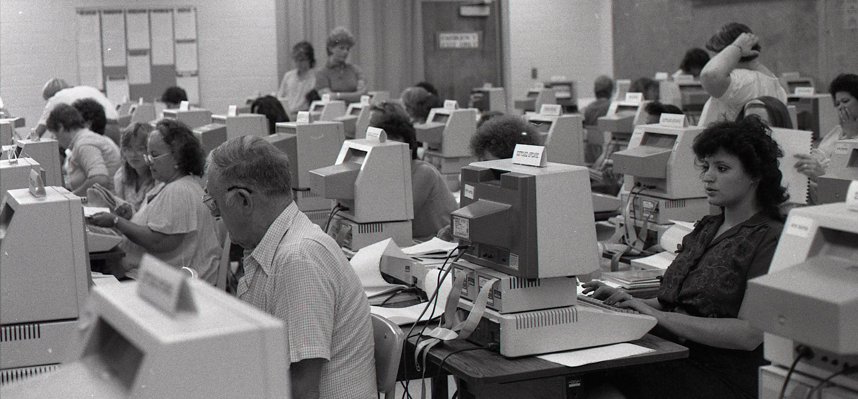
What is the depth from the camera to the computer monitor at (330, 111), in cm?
727.3
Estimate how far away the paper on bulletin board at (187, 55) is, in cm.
962.5
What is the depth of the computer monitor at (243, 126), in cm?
519.5
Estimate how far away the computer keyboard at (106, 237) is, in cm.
359.0
